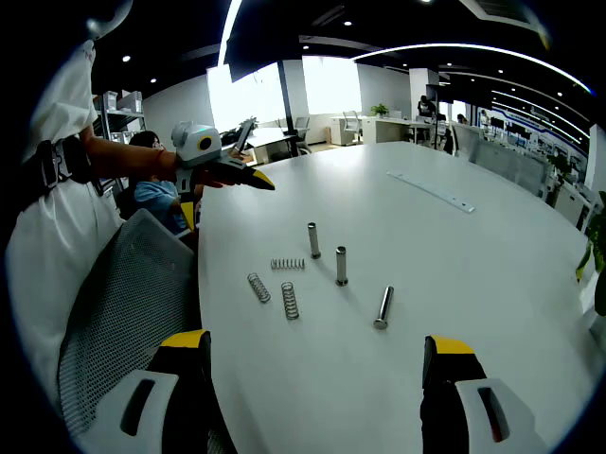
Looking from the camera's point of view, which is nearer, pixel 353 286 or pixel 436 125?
pixel 353 286

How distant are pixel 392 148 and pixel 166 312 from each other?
1078 millimetres

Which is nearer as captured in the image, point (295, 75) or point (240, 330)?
point (240, 330)

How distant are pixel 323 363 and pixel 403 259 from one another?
0.192 m

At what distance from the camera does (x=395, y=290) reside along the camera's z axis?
0.240 m

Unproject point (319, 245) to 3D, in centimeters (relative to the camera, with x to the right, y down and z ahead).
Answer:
(1.4, 0.6, 33.1)

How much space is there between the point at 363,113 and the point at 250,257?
5.431 meters

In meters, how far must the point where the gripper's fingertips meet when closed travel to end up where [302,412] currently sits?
0.099

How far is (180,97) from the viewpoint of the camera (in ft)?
8.672

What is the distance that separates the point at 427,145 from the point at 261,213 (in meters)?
4.388

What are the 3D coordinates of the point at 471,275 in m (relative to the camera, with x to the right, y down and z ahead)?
(0.243, 0.052, 0.232)

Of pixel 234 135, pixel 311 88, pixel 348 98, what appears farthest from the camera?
pixel 348 98

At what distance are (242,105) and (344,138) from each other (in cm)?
241.7

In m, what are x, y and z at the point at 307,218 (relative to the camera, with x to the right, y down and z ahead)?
(-0.008, -0.048, 0.405)

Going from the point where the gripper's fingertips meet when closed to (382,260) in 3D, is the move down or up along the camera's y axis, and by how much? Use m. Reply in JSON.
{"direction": "up", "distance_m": 0.034}

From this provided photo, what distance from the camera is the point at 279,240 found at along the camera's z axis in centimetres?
35.4

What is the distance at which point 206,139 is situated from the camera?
0.265 meters

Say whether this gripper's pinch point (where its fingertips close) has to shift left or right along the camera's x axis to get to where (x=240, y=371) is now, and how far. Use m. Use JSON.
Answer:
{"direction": "left", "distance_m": 0.081}

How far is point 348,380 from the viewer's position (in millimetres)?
160

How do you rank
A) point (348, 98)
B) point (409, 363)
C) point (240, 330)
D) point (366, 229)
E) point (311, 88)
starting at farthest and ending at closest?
point (348, 98), point (311, 88), point (366, 229), point (240, 330), point (409, 363)

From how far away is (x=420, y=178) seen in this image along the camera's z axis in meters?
0.538

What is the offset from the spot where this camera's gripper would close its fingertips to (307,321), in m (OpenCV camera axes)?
(-0.009, 0.031, 0.096)

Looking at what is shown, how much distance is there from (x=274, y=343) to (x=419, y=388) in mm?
164

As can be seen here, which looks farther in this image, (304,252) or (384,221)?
(384,221)

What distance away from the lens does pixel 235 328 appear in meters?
0.218

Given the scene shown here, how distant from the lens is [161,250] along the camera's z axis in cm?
27.8

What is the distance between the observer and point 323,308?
0.767 feet
